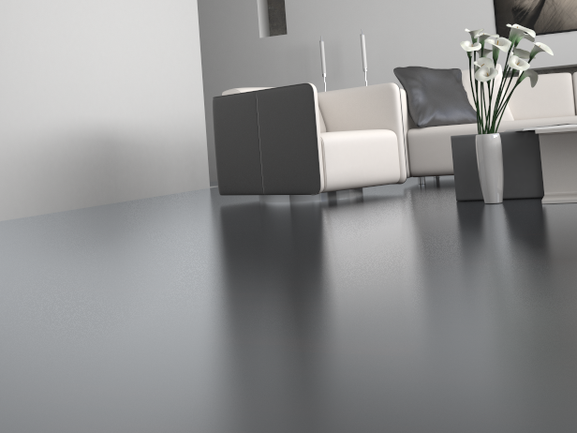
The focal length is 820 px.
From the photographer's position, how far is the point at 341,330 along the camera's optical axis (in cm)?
146

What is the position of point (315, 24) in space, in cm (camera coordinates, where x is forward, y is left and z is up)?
(831, -28, 195)

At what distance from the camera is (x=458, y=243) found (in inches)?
98.8

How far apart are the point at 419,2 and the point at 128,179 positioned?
353cm

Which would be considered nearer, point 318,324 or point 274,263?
point 318,324

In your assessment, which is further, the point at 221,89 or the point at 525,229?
the point at 221,89

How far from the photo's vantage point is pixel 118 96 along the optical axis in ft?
19.7

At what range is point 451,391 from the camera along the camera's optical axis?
1.09 meters

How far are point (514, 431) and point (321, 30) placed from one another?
7649mm

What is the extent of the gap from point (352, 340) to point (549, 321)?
33 cm

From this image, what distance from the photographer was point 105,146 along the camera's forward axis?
230 inches

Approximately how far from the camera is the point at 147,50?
21.0ft

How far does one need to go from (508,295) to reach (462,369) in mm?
532

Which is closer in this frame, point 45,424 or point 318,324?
point 45,424

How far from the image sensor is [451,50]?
25.8ft

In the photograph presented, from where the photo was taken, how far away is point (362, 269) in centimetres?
212

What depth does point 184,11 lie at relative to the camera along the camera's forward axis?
701cm

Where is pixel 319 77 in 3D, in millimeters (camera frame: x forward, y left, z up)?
(8352, -324, 1415)

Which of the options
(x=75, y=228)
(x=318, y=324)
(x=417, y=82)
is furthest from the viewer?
(x=417, y=82)

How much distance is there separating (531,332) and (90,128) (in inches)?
186

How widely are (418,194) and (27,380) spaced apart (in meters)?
3.66

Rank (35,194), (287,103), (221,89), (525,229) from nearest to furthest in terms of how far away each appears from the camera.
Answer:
(525,229) → (287,103) → (35,194) → (221,89)

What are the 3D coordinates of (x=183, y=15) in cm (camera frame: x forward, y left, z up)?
(698, 91, 174)
